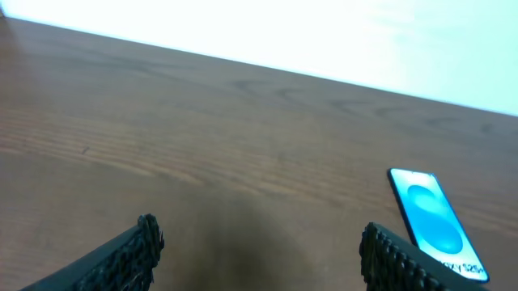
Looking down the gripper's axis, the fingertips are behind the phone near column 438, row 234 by 16.9 cm.
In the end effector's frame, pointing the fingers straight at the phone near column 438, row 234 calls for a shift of 21.8 cm right and 16.6 cm down.
